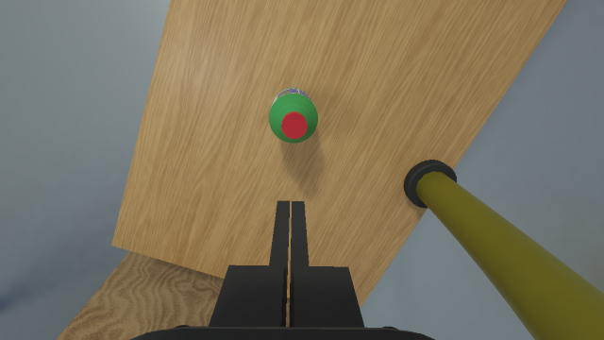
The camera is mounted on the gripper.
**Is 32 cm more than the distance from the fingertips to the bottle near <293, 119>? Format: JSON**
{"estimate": true}

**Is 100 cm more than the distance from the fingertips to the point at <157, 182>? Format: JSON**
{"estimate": true}

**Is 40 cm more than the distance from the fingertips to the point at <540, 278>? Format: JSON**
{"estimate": true}

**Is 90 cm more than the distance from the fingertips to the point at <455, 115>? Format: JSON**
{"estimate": true}

